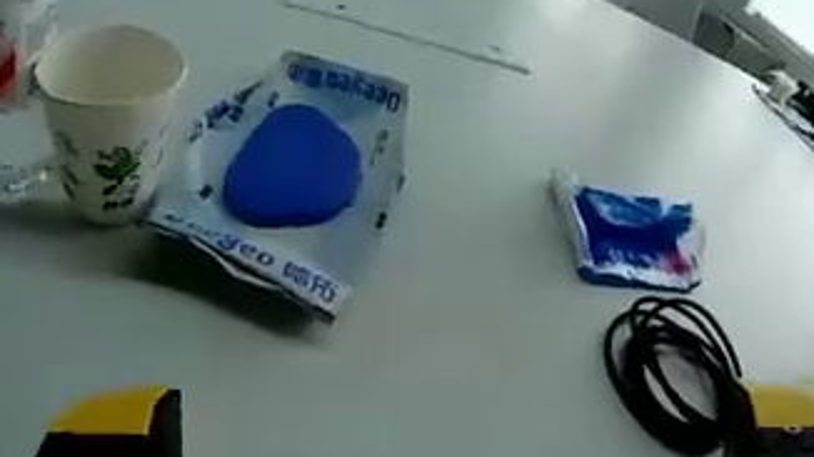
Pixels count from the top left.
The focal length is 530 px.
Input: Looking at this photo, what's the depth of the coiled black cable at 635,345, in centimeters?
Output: around 30.5 centimetres
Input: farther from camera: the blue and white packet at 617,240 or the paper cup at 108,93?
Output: the blue and white packet
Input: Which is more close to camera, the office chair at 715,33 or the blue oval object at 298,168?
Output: the blue oval object
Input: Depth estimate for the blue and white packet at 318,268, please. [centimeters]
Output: around 25.4 centimetres
